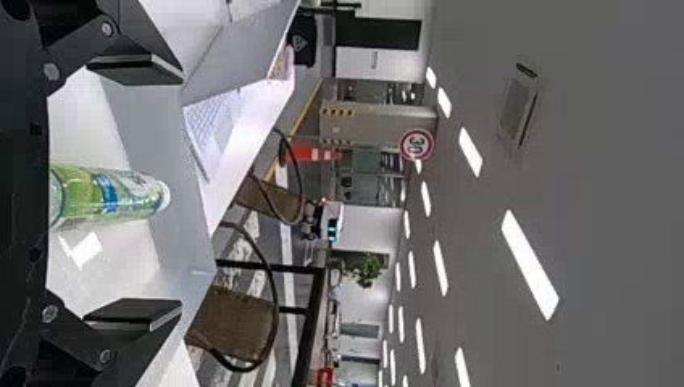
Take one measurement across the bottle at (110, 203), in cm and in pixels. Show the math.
Real size ≈ 5.1 cm
Edges: (110, 170), (110, 223)
Size in pixels = 223 - 170 = 53 px
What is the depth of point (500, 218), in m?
4.02
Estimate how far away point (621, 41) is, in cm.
238.3
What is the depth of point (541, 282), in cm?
312.1
